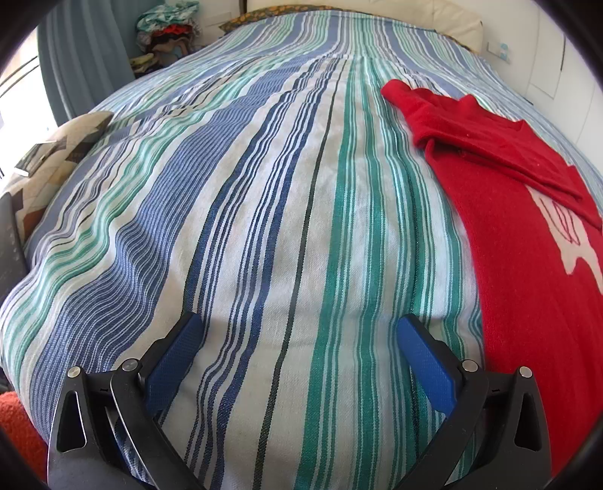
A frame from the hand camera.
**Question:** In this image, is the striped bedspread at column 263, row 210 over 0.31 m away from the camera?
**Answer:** Nope.

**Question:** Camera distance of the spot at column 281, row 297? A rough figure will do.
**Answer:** 0.10 m.

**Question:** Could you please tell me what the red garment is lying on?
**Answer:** The striped bedspread

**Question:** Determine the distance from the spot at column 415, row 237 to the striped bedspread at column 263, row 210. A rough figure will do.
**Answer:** 0.08 m.

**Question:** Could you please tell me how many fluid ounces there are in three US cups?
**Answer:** There are 24 US fluid ounces in three US cups.

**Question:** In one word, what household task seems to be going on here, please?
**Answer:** Folding

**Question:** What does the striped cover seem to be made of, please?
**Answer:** Woven fabric

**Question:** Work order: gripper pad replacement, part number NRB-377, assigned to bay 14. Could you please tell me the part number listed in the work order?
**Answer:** The part number listed is NRB-377.

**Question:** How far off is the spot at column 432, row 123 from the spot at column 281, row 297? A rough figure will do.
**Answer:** 0.19 m.

